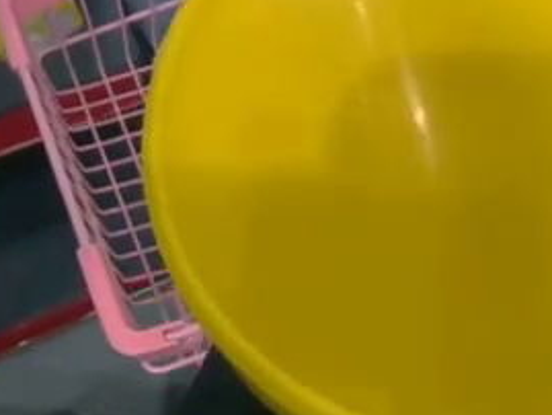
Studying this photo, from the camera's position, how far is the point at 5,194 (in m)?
1.153

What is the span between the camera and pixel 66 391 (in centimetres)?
115.4

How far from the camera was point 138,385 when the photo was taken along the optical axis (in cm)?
115.1

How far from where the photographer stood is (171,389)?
114.6 cm

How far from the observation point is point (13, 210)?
3.752ft

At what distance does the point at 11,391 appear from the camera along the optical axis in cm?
115.5

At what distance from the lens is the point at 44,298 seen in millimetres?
1096
